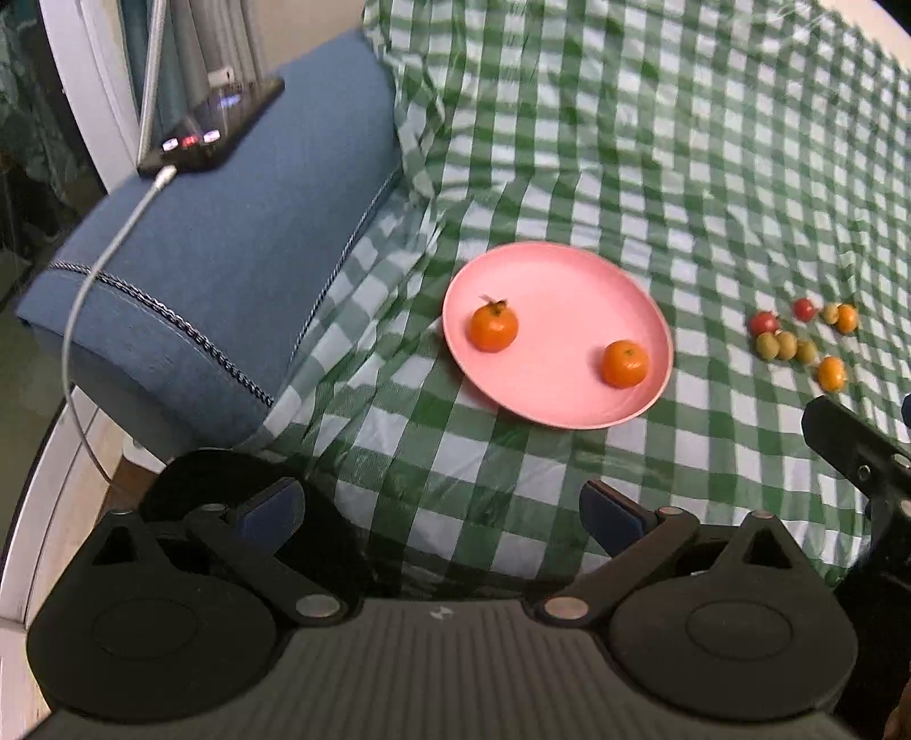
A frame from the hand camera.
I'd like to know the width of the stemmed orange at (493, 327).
It measures about 0.039 m.

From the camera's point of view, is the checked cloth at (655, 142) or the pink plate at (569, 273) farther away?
That would be the checked cloth.

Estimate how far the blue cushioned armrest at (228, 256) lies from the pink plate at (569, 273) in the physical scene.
Roughly 0.300 m.

